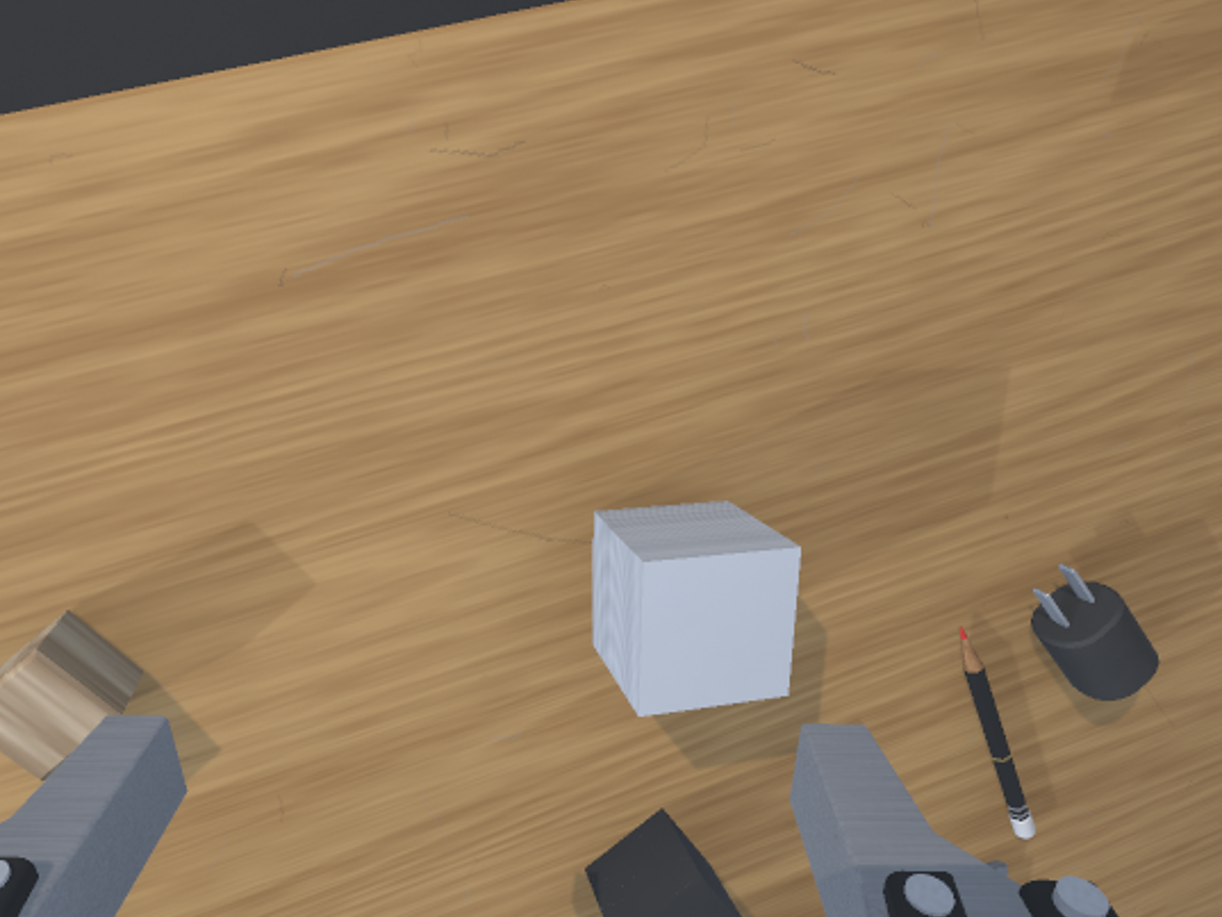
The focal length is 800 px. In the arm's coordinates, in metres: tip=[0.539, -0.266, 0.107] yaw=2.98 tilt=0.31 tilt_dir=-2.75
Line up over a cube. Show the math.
Cube: at (665, 906)
Going straight down, the gripper lands at: (412, 494)
Gap right in the picture ~ 0.072 m
Gap up in the picture ~ -0.133 m
Picture right, in the arm's axes = (cos(yaw), sin(yaw)) = (cos(2.98), sin(2.98)) = (-0.987, 0.161)
Picture up, in the arm's axes = (-sin(yaw), cos(yaw)) = (-0.161, -0.987)
Move = gap right * picture right + gap up * picture up = 0.072 * (-0.987, 0.161) + (-0.133) * (-0.161, -0.987) = (-0.050, 0.143) m
Target = tip + move = (0.539, -0.266) + (-0.050, 0.143) = (0.489, -0.123) m
Length of the move = sqrt((-0.050)**2 + 0.143**2) = 0.151 m
Lined up before the move (within 0.02 m)? 0.151 >= 0.02, so no
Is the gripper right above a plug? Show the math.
Plug: at (1093, 638)
Going straight down, the gripper lands at: (412, 494)
Gap right in the picture ~ 0.234 m
Gap up in the picture ~ -0.060 m
Picture right, in the arm's axes = (cos(yaw), sin(yaw)) = (cos(2.98), sin(2.98)) = (-0.987, 0.161)
Picture up, in the arm's axes = (-sin(yaw), cos(yaw)) = (-0.161, -0.987)
Move = gap right * picture right + gap up * picture up = 0.234 * (-0.987, 0.161) + (-0.060) * (-0.161, -0.987) = (-0.221, 0.097) m
Target = tip + move = (0.539, -0.266) + (-0.221, 0.097) = (0.318, -0.169) m
Length of the move = sqrt((-0.221)**2 + 0.097**2) = 0.241 m
Lined up (within 0.02 m)? 0.241 >= 0.02, so no
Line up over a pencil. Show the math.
Pencil: at (995, 740)
Going straight down, the gripper lands at: (412, 494)
Gap right in the picture ~ 0.220 m
Gap up in the picture ~ -0.112 m
Picture right, in the arm's axes = (cos(yaw), sin(yaw)) = (cos(2.98), sin(2.98)) = (-0.987, 0.161)
Picture up, in the arm's axes = (-sin(yaw), cos(yaw)) = (-0.161, -0.987)
Move = gap right * picture right + gap up * picture up = 0.220 * (-0.987, 0.161) + (-0.112) * (-0.161, -0.987) = (-0.199, 0.146) m
Target = tip + move = (0.539, -0.266) + (-0.199, 0.146) = (0.340, -0.120) m
Length of the move = sqrt((-0.199)**2 + 0.146**2) = 0.247 m
Lined up before the move (within 0.02 m)? 0.247 >= 0.02, so no
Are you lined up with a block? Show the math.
Block: at (692, 606)
Going straight down, the gripper lands at: (412, 494)
Gap right in the picture ~ 0.072 m
Gap up in the picture ~ -0.023 m
Picture right, in the arm's axes = (cos(yaw), sin(yaw)) = (cos(2.98), sin(2.98)) = (-0.987, 0.161)
Picture up, in the arm's axes = (-sin(yaw), cos(yaw)) = (-0.161, -0.987)
Move = gap right * picture right + gap up * picture up = 0.072 * (-0.987, 0.161) + (-0.023) * (-0.161, -0.987) = (-0.067, 0.034) m
Target = tip + move = (0.539, -0.266) + (-0.067, 0.034) = (0.472, -0.232) m
Length of the move = sqrt((-0.067)**2 + 0.034**2) = 0.075 m
Lined up (within 0.02 m)? 0.075 >= 0.02, so no
